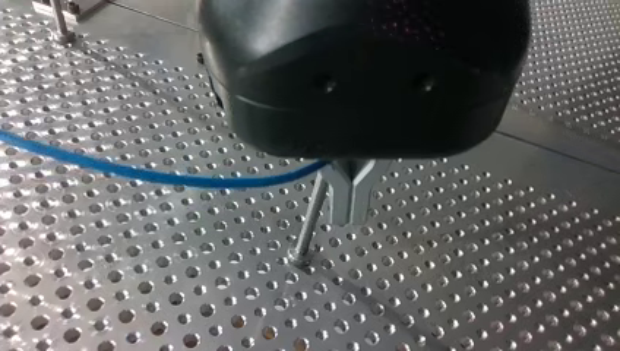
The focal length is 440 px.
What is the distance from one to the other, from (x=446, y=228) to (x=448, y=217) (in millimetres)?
14

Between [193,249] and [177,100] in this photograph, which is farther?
[177,100]

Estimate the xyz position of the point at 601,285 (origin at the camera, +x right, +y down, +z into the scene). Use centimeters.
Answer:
(22.2, 7.5, 34.4)

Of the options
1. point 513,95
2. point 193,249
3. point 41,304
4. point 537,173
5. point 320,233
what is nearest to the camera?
point 41,304

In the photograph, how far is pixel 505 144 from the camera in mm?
446

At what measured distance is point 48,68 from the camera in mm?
386

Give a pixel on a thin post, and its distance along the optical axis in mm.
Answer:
(310, 218), 275 mm

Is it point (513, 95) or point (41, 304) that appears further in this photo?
point (513, 95)

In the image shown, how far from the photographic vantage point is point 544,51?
0.59 m

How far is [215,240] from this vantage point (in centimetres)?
30.2

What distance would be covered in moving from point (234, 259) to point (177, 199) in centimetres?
6.1

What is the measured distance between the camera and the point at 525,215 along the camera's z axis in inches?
15.01

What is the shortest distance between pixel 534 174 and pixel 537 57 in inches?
9.32

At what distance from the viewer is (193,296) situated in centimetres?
27.3

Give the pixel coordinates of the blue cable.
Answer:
[146, 173]

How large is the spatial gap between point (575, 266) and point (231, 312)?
269 mm

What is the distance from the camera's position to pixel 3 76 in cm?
36.7

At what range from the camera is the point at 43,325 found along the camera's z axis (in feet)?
0.82

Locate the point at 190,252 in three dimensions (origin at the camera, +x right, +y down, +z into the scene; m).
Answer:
(-0.082, 0.042, 0.293)
